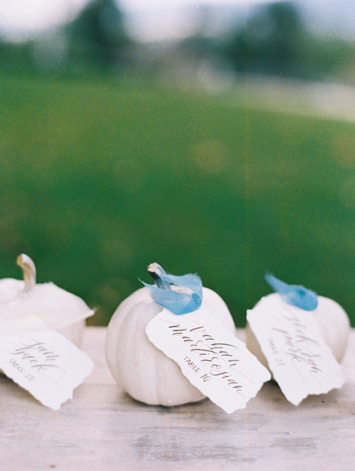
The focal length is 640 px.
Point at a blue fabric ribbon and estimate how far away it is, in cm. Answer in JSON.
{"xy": [176, 297], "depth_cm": 41.0}
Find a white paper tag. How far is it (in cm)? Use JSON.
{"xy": [209, 356], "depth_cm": 39.8}
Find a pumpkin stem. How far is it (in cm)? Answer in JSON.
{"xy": [27, 271], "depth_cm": 46.8}
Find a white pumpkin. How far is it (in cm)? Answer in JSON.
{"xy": [148, 358], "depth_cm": 40.5}
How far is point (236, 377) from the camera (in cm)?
39.6
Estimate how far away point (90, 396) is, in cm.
43.2
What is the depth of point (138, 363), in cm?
40.7
